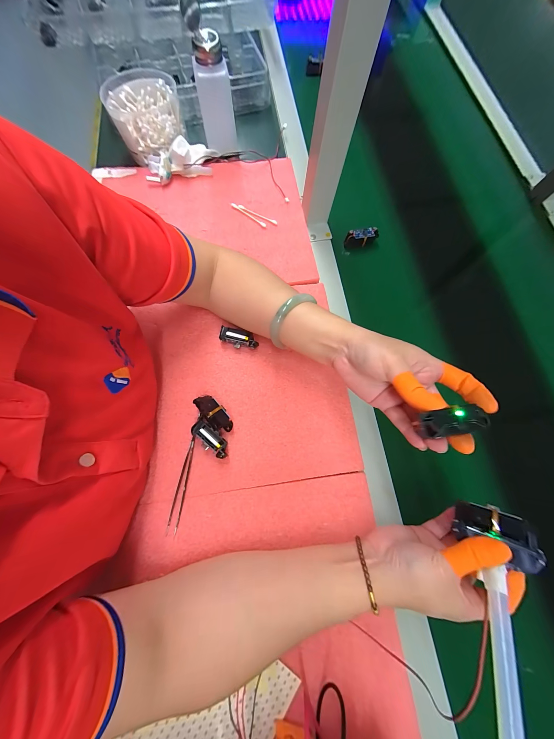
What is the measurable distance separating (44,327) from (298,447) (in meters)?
0.26

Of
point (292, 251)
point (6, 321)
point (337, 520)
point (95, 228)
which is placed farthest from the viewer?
point (292, 251)

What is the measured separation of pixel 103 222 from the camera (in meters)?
0.18

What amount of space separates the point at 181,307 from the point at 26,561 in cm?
28.9

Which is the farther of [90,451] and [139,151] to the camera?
[139,151]

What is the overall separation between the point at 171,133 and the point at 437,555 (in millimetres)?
658

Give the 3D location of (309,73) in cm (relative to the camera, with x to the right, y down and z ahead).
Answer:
(7.0, -64.7, 51.6)

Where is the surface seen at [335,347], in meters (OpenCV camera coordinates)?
(0.061, -0.023, 0.244)

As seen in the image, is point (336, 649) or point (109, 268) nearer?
point (109, 268)

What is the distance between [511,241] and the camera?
0.48 m

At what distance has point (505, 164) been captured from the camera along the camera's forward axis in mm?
480

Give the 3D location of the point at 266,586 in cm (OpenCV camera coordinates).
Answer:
(-1.0, 19.7, 21.4)

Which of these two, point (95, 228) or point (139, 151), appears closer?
point (95, 228)

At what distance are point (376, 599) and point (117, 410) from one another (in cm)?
28.9

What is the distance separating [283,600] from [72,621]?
15.6 centimetres

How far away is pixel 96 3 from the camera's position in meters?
0.45

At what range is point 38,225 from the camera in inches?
5.66

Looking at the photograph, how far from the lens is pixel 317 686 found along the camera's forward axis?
0.23 metres

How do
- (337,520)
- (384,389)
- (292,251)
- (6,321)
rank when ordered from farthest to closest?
(292,251) → (337,520) → (384,389) → (6,321)

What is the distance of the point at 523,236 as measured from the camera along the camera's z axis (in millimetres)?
465

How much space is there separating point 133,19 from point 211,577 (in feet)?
3.00

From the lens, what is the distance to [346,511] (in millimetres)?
274

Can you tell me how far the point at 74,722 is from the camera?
14.4cm
